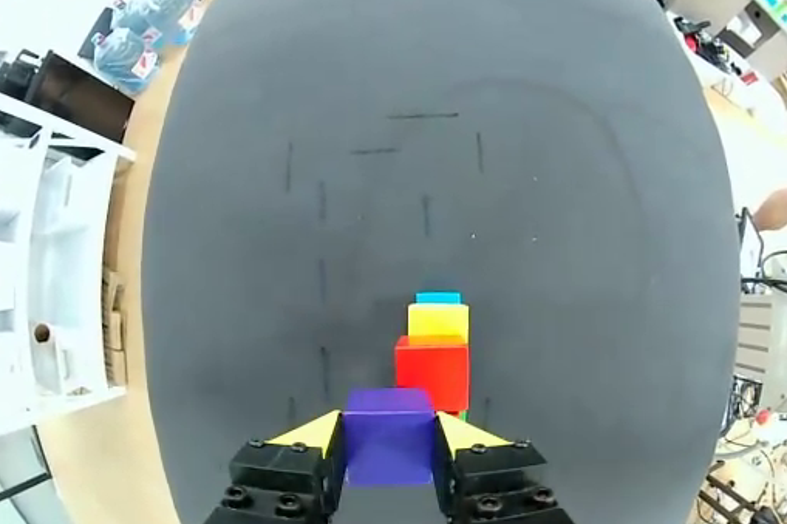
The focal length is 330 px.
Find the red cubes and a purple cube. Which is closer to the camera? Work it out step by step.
Red cubes: pixel (432, 371), depth ≈ 13.1 cm
Purple cube: pixel (388, 438), depth ≈ 10.3 cm
Comparison: 10.3 < 13.1
Closer: purple cube
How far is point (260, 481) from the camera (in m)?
0.067
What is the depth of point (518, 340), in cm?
24.0
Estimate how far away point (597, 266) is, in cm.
23.1
